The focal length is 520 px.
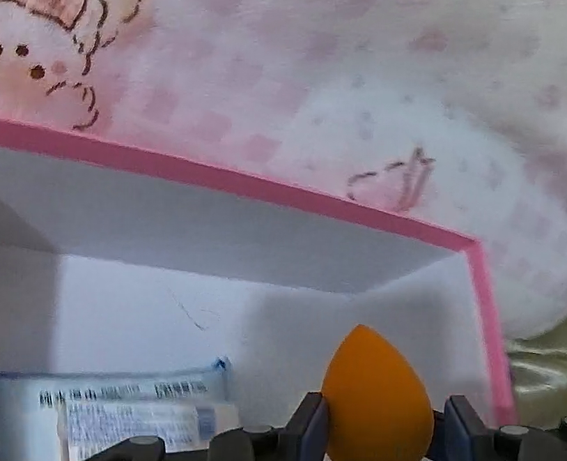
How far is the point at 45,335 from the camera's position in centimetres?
24.5

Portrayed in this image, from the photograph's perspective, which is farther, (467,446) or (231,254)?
(231,254)

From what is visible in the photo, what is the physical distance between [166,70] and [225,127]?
42mm

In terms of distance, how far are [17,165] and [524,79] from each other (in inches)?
9.71

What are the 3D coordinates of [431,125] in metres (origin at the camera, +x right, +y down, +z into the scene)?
(0.078, -0.058, 0.270)

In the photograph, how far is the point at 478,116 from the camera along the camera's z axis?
269 mm

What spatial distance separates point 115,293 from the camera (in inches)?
10.69

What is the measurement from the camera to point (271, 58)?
238mm

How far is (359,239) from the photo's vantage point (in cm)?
26.7

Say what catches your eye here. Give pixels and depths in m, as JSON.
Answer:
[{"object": "orange teardrop sponge", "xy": [377, 407], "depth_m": 0.140}, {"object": "open pink box", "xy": [182, 170], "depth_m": 0.196}, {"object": "pink checked pillow", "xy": [343, 31], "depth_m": 0.233}]

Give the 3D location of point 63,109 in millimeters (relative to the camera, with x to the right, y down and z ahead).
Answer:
(-108, -59, 232)

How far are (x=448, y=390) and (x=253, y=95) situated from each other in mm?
191

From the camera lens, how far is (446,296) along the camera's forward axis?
0.29 metres

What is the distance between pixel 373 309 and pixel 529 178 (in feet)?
0.44

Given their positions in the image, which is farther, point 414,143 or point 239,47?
point 414,143

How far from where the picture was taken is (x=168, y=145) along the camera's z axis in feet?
0.83

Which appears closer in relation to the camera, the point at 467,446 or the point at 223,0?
the point at 467,446

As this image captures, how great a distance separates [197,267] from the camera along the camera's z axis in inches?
11.48
